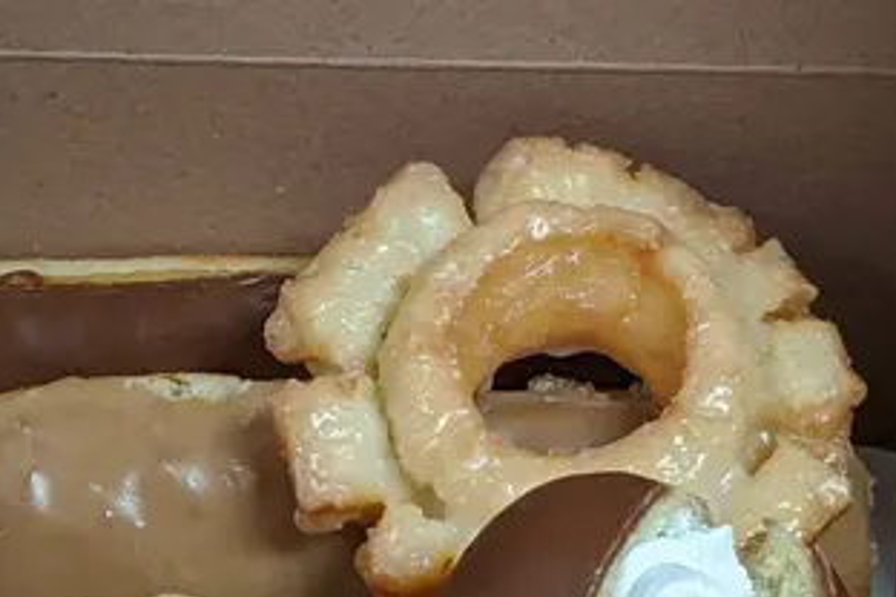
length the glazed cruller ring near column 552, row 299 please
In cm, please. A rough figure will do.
Around 9 centimetres

